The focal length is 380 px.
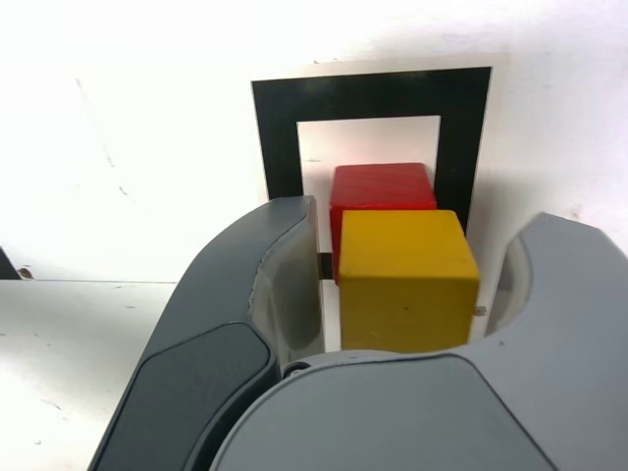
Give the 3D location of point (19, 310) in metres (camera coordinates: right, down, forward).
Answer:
(-0.199, 0.051, 0.258)

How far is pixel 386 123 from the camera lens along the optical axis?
0.543ft

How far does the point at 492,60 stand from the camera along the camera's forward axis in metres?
0.148

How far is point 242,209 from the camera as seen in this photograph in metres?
0.196

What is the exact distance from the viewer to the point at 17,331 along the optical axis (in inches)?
10.68

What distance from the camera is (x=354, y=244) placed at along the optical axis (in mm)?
124

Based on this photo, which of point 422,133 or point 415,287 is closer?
point 415,287

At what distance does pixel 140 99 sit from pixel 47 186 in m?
0.079

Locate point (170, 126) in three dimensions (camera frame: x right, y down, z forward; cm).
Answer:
(-6.5, -5.1, 17.7)

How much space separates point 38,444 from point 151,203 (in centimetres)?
31.9

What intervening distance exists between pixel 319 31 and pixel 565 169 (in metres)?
0.122

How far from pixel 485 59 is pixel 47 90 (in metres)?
0.191

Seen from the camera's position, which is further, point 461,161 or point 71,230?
point 71,230

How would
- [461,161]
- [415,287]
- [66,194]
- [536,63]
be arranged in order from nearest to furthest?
1. [415,287]
2. [536,63]
3. [461,161]
4. [66,194]

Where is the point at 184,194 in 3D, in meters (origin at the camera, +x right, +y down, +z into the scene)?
(-0.064, -0.021, 0.195)

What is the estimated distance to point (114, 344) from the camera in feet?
0.877

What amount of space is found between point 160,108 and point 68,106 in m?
0.045

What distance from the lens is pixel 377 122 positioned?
16.6 centimetres

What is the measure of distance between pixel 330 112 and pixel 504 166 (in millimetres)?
82

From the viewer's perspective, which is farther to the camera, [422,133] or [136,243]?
[136,243]

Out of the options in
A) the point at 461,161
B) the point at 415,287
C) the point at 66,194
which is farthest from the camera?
the point at 66,194

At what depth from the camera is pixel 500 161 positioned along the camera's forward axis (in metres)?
0.169

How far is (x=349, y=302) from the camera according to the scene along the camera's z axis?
11.8 cm
